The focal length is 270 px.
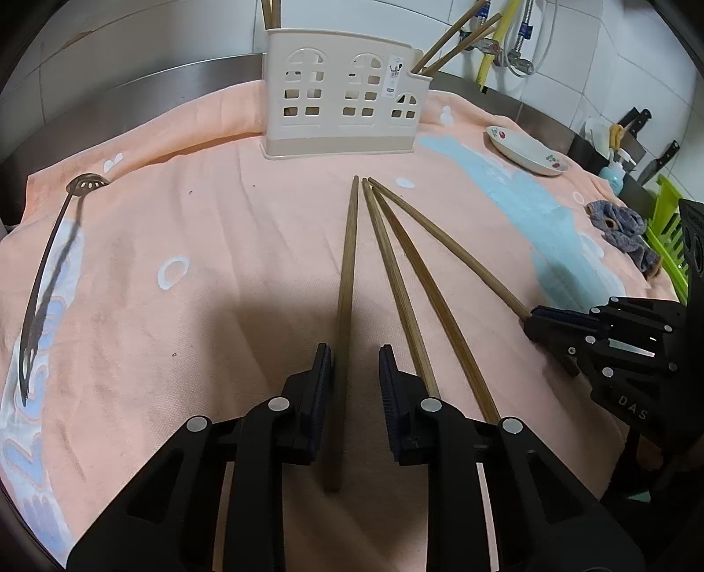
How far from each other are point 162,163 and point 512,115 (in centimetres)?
73.2

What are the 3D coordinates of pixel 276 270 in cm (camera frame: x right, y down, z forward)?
(-4.6, -0.8, 15.6)

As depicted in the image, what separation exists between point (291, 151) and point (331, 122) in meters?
0.053

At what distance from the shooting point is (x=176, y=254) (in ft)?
0.501

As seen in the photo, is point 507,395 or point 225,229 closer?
point 507,395

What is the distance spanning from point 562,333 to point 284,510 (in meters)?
0.170

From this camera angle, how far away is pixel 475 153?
37.9cm

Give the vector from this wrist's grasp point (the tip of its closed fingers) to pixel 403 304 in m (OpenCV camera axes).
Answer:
(0.028, -0.023, 0.022)

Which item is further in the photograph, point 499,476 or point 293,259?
point 293,259

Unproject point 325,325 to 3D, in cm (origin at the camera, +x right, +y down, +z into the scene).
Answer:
(-1.5, 2.1, 13.7)

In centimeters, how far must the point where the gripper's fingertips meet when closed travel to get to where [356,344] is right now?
0.6

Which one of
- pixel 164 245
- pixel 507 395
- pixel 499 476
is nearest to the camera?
pixel 499 476

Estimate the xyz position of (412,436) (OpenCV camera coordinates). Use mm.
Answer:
(16, 42, 66)

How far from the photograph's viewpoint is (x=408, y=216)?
0.215m

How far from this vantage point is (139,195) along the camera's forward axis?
0.188 meters

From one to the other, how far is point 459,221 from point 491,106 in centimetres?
46.7

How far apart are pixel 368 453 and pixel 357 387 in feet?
0.104

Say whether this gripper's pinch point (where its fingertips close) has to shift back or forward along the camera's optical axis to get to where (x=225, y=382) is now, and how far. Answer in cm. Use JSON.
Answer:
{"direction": "back", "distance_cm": 2.3}

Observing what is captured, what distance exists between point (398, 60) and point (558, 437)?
347 mm

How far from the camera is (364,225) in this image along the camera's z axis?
0.648ft

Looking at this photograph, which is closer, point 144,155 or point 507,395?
point 507,395

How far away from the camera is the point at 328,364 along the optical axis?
0.112m

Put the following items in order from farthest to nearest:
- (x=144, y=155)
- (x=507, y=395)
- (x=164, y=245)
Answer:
(x=144, y=155) > (x=164, y=245) > (x=507, y=395)

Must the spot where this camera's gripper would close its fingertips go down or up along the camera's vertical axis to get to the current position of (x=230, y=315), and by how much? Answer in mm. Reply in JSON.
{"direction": "up", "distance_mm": 18}

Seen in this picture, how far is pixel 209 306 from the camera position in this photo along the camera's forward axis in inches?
5.21

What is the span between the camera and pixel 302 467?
0.297 ft

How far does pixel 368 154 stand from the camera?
11.40 inches
